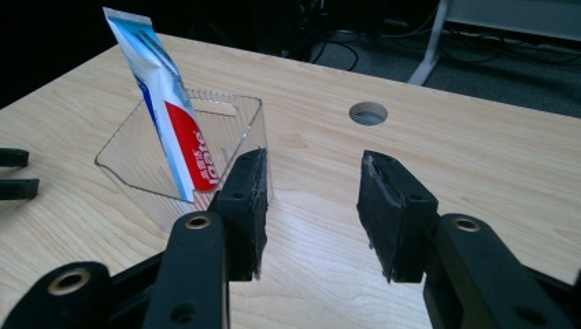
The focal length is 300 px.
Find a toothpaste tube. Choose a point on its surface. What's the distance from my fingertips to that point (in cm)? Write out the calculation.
Where the fingertips would meet: pixel (313, 181), depth ~ 11.2 cm
Toothpaste tube: pixel (154, 69), depth ~ 22.7 cm
Ahead = object depth - fingertip depth = 22.7 - 11.2 = 11.5 cm
Right of the fingertips ~ -11.3 cm
Down from the fingertips ~ -7.9 cm
Straight-line distance = sqrt(ahead**2 + right**2 + down**2) = sqrt(11.5**2 + (-11.3)**2 + (-7.9)**2) = 18.0 cm
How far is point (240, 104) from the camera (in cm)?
24.8
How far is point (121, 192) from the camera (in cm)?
34.1
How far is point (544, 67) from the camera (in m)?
1.48
